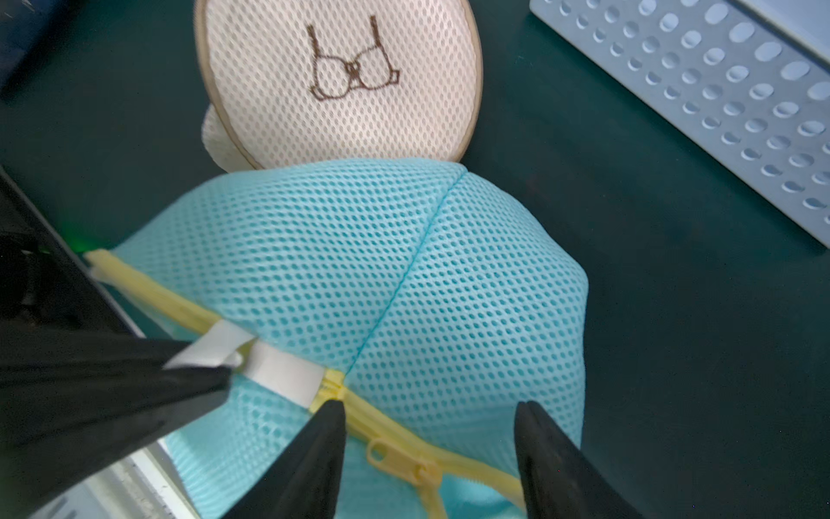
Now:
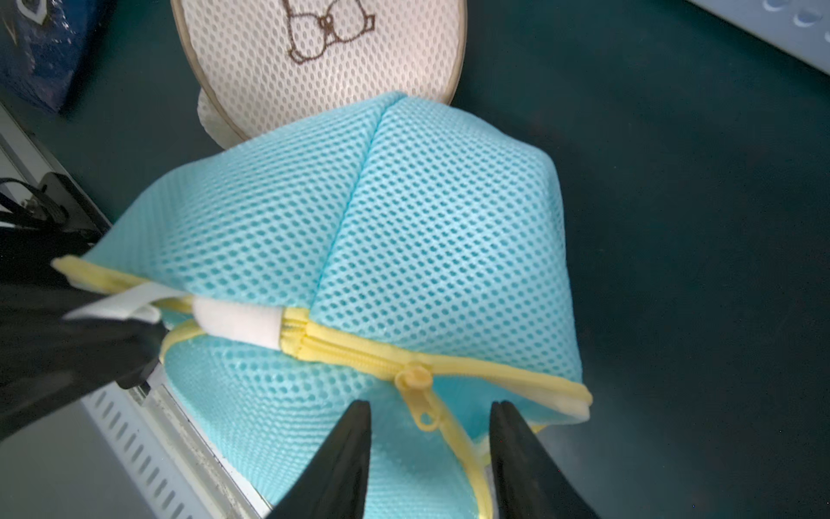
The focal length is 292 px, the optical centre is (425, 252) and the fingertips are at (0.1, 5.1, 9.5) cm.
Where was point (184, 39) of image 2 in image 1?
[203, 58]
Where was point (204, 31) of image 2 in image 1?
[227, 55]
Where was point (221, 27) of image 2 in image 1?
[246, 54]
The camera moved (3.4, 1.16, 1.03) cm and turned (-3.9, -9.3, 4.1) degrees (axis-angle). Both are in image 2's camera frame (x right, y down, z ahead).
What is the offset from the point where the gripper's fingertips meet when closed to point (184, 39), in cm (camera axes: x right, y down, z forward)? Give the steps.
Match in image 1: (203, 58)
Lens distortion: small
Corrected for the turn = (203, 58) rotated by (3.9, 9.3, -4.1) degrees = (250, 65)
Disparity in x = 250 - 184 = 66 px
Pixels from centre = 250 - 425 = -175 px
Depth = (focal length * move right - pixels from centre * move ahead) / disparity = (292 * 3.4 - (-175) * 1.03) / 66 = (992.8 - (-180.25)) / 66 = 1173.05 / 66 = 17.8 cm
Right of the camera: about -14.8 cm
Down from the camera: about -12.2 cm
Offset = (right, down, depth) - fingertips = (-14.8, -12.2, 17.8) - (0.1, 5.1, 9.5) = (-14.9, -17.3, 8.3) cm
If I closed now, would that point be between the fingertips? no
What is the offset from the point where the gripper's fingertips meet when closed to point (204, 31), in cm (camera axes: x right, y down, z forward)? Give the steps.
Match in image 1: (227, 55)
Lens distortion: small
Corrected for the turn = (227, 55) rotated by (3.9, 9.3, -4.1) degrees = (270, 58)
Disparity in x = 270 - 204 = 66 px
Pixels from centre = 270 - 425 = -155 px
Depth = (focal length * move right - pixels from centre * move ahead) / disparity = (292 * 3.4 - (-155) * 1.03) / 66 = (992.8 - (-159.65)) / 66 = 1152.45 / 66 = 17.5 cm
Right of the camera: about -13.4 cm
Down from the camera: about -12.4 cm
Offset = (right, down, depth) - fingertips = (-13.4, -12.4, 17.5) - (0.1, 5.1, 9.5) = (-13.5, -17.5, 8.0) cm
If I closed now, would that point be between the fingertips? no
